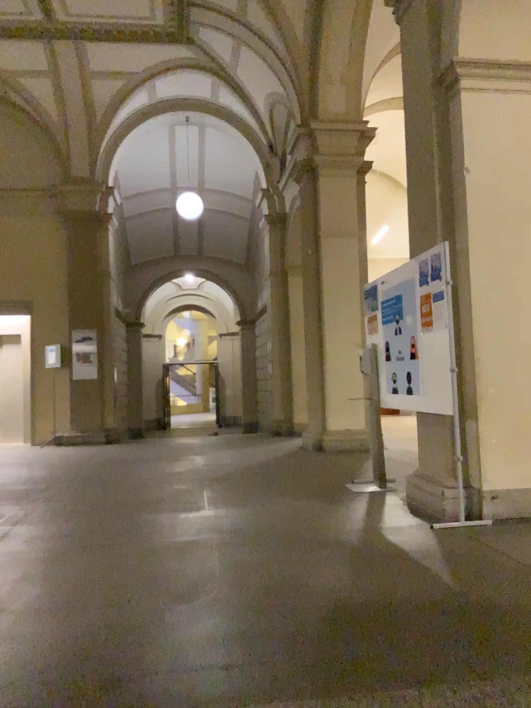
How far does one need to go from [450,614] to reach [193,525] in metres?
2.02

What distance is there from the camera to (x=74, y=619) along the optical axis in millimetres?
2537

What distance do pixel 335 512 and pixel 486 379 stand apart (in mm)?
1439

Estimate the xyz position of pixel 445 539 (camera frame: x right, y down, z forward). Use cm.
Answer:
(109, 116, 356)

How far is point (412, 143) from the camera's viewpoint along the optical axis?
185 inches

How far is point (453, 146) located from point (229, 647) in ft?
11.8

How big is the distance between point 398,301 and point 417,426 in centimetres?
106

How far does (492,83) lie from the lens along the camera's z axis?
424 centimetres

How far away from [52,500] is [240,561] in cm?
238

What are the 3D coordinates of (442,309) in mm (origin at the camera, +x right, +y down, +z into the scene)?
(1222, -250, 4051)

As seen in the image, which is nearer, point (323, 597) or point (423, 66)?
point (323, 597)

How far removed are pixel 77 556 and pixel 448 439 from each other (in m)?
2.58

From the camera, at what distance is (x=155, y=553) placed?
3441mm

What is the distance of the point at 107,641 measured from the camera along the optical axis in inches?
90.4

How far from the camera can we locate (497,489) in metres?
4.01

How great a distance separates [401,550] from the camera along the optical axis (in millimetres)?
3361

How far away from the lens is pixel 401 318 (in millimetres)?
4797

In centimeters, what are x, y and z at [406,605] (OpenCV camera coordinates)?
(61, 112, 255)

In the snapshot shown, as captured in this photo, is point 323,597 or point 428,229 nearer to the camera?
point 323,597

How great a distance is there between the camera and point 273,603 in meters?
2.62
